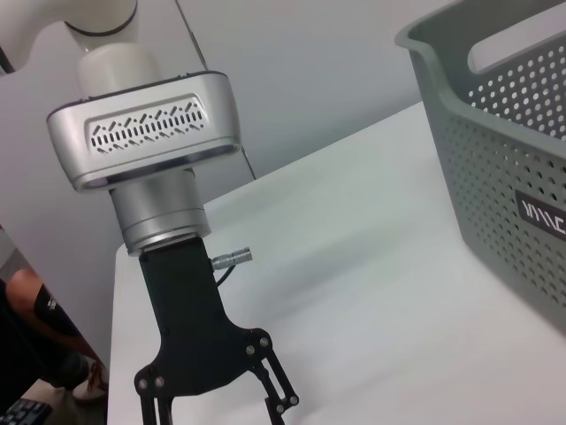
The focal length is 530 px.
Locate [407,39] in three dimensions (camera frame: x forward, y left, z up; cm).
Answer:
(39.0, -8.6, 12.8)

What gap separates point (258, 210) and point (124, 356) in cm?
24.2

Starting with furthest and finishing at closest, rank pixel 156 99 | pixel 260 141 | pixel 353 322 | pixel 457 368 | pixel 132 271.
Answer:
1. pixel 260 141
2. pixel 132 271
3. pixel 353 322
4. pixel 457 368
5. pixel 156 99

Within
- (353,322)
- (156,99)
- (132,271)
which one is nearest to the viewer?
(156,99)

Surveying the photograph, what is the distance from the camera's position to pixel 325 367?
1.372ft

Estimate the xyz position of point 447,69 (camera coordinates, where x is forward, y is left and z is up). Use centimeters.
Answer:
(44.5, -13.1, 12.1)

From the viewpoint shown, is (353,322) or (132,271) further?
(132,271)

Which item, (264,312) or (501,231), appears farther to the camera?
(264,312)

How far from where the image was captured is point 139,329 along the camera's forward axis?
0.560 metres

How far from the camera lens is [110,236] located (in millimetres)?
845

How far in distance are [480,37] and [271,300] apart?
0.967 ft

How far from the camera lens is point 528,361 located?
1.167 feet

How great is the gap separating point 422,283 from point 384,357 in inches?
3.22

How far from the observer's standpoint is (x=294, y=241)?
0.587 meters

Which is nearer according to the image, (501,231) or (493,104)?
(501,231)

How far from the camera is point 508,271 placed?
39.4 centimetres

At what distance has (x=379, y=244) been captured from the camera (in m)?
0.523

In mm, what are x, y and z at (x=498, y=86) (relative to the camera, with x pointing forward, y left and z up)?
(465, -180, 111)

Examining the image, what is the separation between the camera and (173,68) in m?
0.738

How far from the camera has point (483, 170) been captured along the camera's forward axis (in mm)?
361

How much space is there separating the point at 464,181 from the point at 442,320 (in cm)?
10.7

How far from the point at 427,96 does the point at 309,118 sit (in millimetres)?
433

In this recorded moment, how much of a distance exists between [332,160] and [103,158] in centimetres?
45.3
